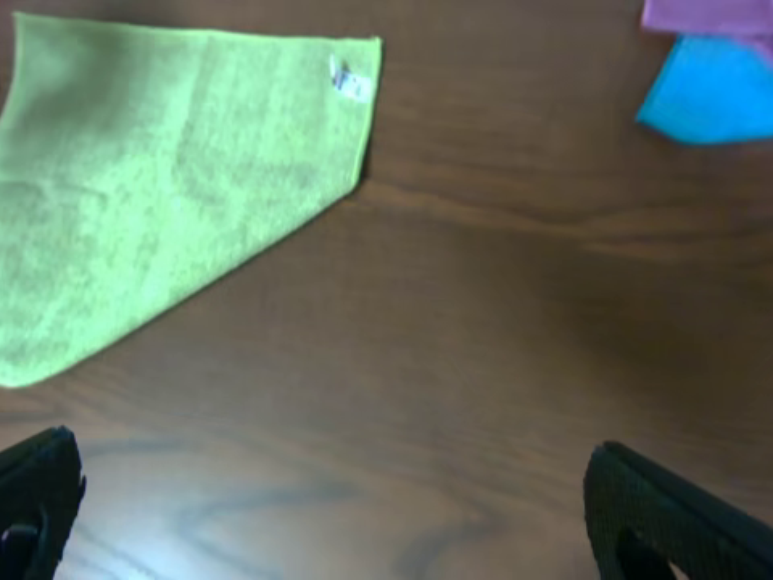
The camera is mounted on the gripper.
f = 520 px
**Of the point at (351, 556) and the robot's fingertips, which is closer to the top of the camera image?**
The robot's fingertips are closer to the top edge than the point at (351, 556).

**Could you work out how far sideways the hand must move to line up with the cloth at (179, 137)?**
117 millimetres left.

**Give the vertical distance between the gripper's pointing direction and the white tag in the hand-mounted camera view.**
The white tag is 46 millimetres up.

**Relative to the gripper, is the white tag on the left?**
no

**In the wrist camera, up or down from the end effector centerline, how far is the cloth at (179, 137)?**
Estimate: 10 millimetres up.

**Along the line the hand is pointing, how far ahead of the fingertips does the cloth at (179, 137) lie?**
Something like 337 millimetres.

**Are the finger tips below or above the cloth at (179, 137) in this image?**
The finger tips appear below the cloth at (179, 137) in the image.

